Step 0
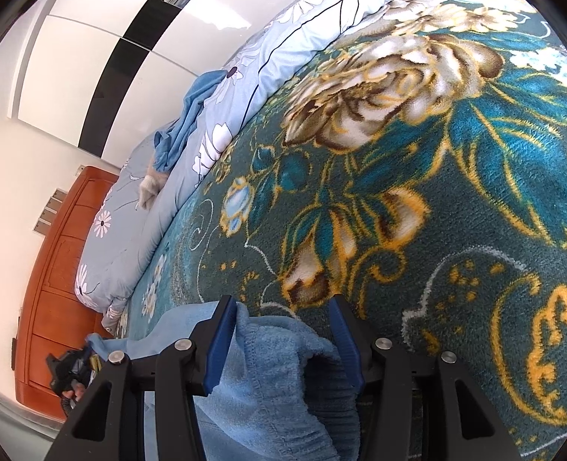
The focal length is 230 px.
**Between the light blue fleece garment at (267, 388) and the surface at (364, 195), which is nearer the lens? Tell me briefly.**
The light blue fleece garment at (267, 388) is closer.

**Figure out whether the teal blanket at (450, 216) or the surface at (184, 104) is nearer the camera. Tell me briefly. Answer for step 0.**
The nearer one is the teal blanket at (450, 216).

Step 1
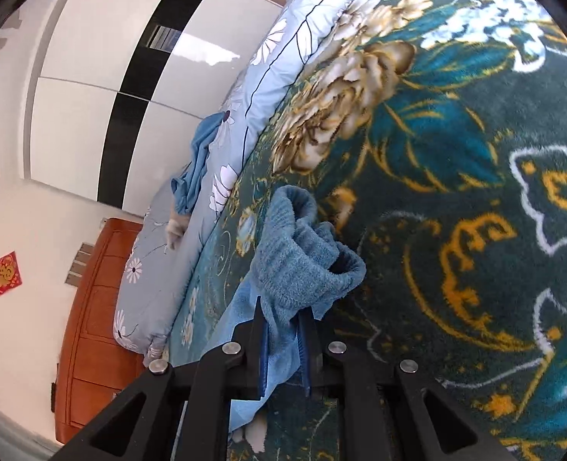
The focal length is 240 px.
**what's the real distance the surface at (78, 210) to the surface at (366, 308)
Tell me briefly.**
It comes to 245.8 centimetres.

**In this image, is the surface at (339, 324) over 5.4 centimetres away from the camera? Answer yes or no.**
Yes.

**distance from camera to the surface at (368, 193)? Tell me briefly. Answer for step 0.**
Maybe 12.8 centimetres.

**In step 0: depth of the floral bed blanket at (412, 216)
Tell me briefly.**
I'd estimate 10.1 centimetres.

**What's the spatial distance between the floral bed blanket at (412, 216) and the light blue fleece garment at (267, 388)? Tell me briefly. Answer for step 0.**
Somewhere around 10.6 centimetres.

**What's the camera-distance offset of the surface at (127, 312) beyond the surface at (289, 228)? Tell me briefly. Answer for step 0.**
Roughly 53.5 centimetres.

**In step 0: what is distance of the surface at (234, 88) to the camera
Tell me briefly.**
The camera is 32.4 centimetres from the surface at (234, 88).

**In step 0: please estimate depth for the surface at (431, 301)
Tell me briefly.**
8.0 centimetres, roughly.

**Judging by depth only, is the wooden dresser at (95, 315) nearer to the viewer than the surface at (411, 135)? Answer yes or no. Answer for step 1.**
No.

